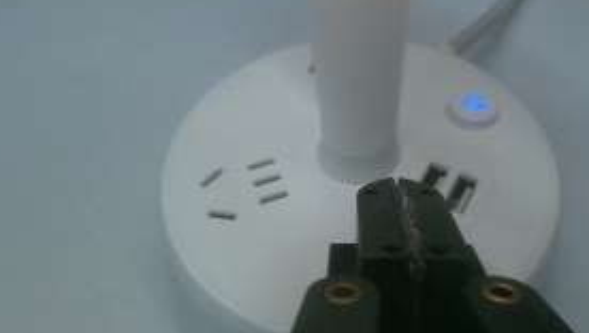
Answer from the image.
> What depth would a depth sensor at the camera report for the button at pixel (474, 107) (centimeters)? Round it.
14 cm
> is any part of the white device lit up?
Yes, there's a small blue light on it.
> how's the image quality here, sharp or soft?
It's a bit soft and hazy, with low contrast.
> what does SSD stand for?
Solid-state drive
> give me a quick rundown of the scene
A round white base with a thick upright post sits on a pale bluish surface, with a cable running off behind it. The base has power outlet slots on the left, and two USB-type ports and a blue-lit button on the right. Dark gripper jaws come in from the bottom edge, partly in front of the base.
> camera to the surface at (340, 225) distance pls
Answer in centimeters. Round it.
12 cm
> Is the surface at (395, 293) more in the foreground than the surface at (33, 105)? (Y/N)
Y
